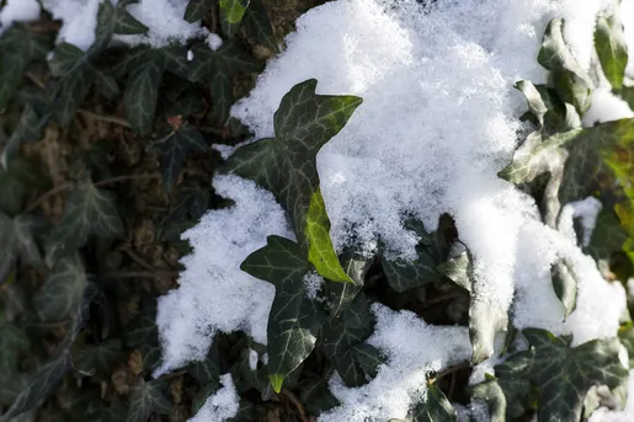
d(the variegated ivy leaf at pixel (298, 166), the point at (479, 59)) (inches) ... 2.7
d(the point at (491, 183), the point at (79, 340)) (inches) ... 6.1
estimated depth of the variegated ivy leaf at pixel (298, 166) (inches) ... 15.3
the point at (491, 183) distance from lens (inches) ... 15.9
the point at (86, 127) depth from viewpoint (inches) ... 17.9
